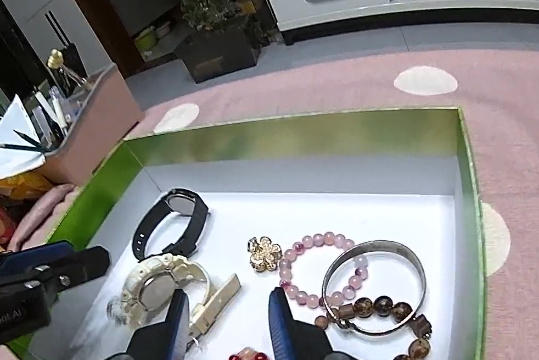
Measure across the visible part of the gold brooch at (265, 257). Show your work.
Physical size ≈ 2.4 cm
Endpoints: (262, 236), (267, 271)
Size in the image = √((267 − 262)² + (271 − 236)²) = 35 px
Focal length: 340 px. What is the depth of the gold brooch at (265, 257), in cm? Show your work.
Depth = focal length × physical size ÷ size in the image = 340 × 2.4 ÷ 35 = 23.3 cm
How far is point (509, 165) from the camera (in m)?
0.194
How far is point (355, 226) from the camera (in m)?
0.223
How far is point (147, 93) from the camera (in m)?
2.002
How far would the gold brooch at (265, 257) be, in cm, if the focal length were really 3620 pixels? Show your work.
Depth = focal length × physical size ÷ size in the image = 3620 × 2.4 ÷ 35 = 248.2 cm
